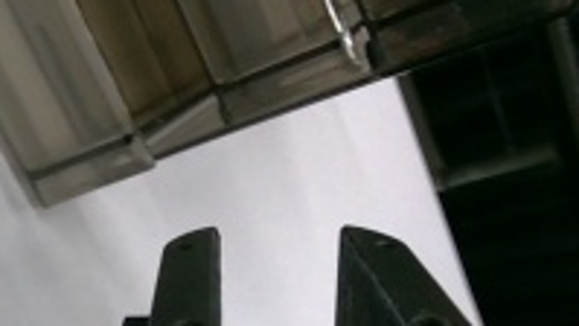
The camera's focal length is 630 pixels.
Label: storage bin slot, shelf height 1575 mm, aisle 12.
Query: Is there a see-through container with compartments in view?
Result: Yes, a see-through container with compartments is in view.
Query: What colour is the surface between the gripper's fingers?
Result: White.
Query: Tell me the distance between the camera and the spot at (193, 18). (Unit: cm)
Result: 13.1 cm.
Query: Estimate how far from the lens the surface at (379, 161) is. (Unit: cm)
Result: 37.0 cm.
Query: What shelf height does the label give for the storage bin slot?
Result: The label gives a shelf height of 1575 mm.
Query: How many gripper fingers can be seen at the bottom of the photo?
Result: Two gripper fingers can be seen.
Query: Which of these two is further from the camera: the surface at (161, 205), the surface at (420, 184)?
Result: The surface at (420, 184).
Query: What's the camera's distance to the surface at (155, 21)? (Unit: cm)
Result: 13.4 cm.
